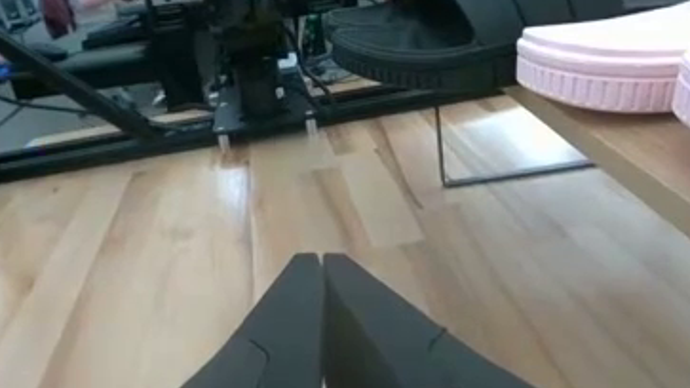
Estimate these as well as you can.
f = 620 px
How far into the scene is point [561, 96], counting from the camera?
10.4 inches.
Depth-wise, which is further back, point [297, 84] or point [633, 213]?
Point [297, 84].
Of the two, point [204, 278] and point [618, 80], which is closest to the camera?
Point [618, 80].
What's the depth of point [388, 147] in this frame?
26.0 inches.
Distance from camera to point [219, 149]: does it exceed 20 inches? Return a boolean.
True
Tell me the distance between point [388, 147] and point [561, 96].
15.7 inches.
